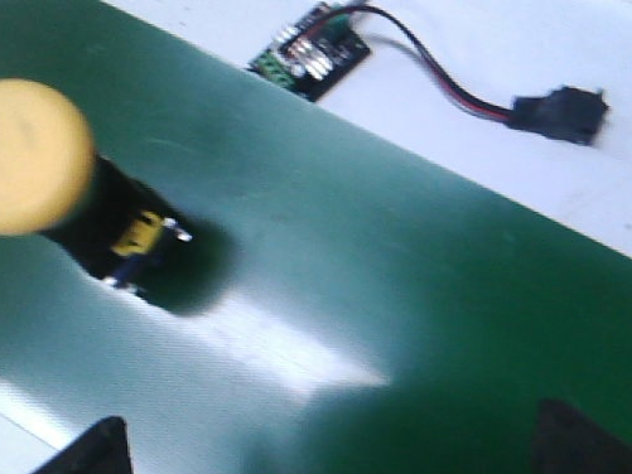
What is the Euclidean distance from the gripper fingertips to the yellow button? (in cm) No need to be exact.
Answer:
9
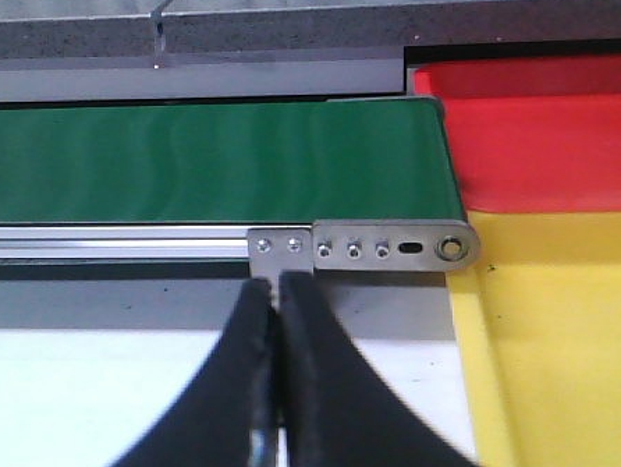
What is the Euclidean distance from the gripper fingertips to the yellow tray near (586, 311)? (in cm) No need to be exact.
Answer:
30
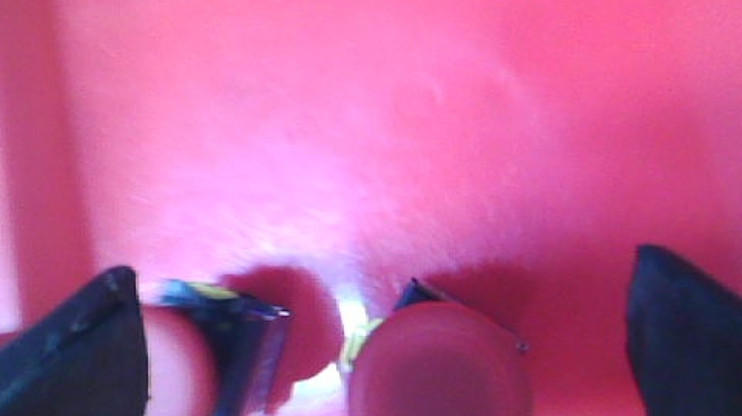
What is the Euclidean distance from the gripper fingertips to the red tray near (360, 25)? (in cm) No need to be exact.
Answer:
15
